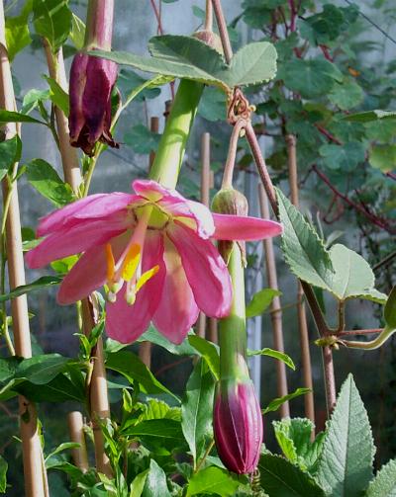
who is bigger, the bud on long stalk at x=235, y=361 or the pink petal at x=146, y=297?
bud on long stalk
What's the actual width across the pink petal at x=146, y=297, in cm?
1.8
How much is the width of the thick green stem at x=234, y=324, in cm?
1.2
